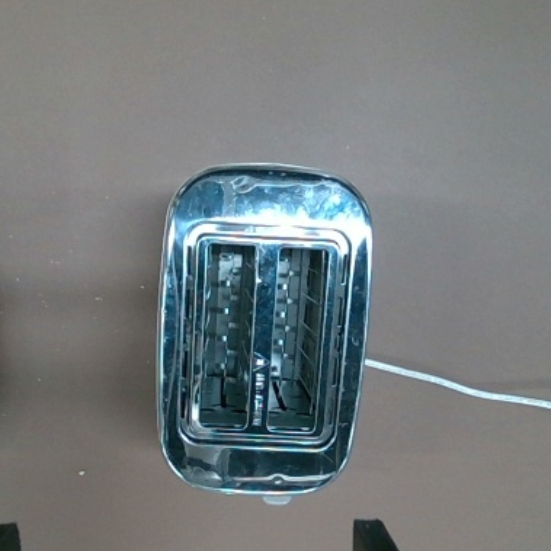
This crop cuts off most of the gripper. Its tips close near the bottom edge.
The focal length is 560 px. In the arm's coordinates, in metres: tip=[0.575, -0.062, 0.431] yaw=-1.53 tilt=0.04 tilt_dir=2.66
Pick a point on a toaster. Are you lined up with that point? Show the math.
Toaster: at (265, 332)
Where the gripper would land: (217, 332)
Gap right in the picture: about 0.039 m
Gap up in the picture: about 0.016 m
Picture right, in the arm's axes = (cos(yaw), sin(yaw)) = (cos(-1.53), sin(-1.53)) = (0.041, -0.999)
Picture up, in the arm's axes = (-sin(yaw), cos(yaw)) = (0.999, 0.041)
Move = gap right * picture right + gap up * picture up = 0.039 * (0.041, -0.999) + 0.016 * (0.999, 0.041) = (0.018, -0.038) m
New position = tip + move = (0.575, -0.062) + (0.018, -0.038) = (0.593, -0.100) m
Distance to move = sqrt(0.018^2 + (-0.038)^2) = 0.042 m
Lined up (within 0.02 m)? 0.042 >= 0.02, so no
